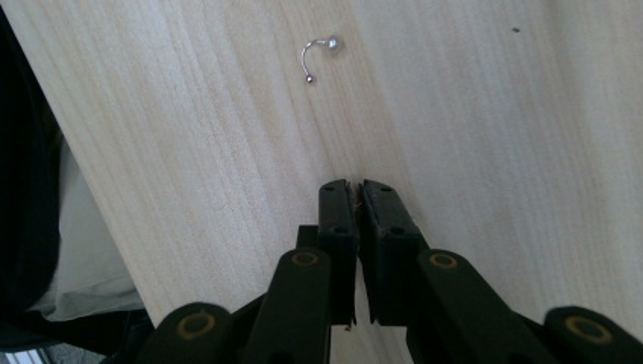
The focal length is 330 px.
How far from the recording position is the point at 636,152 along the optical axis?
0.345 feet

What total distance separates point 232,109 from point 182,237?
1.89 inches

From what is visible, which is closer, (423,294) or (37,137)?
(423,294)

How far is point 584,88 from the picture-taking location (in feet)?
0.337

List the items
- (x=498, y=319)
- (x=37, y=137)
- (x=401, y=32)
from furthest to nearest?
(x=37, y=137) → (x=401, y=32) → (x=498, y=319)

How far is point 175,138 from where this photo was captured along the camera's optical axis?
0.110 m

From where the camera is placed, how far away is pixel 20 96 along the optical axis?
0.606 feet

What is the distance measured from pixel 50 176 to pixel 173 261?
0.139 meters

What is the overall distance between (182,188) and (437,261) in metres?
0.086

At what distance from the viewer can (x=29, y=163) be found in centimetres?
19.0

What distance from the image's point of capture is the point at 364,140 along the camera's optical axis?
0.108 m

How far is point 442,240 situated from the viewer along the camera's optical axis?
0.112m

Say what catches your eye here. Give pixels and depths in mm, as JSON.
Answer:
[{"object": "small curved earring", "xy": [332, 43], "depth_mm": 103}]

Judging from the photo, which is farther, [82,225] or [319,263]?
[82,225]

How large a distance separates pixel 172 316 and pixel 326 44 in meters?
0.086

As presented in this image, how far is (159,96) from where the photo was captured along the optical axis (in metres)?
0.108

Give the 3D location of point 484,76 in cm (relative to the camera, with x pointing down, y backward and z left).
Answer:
(-3.3, -10.3, -5.1)

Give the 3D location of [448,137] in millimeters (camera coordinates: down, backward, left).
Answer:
(-14, -107, -41)
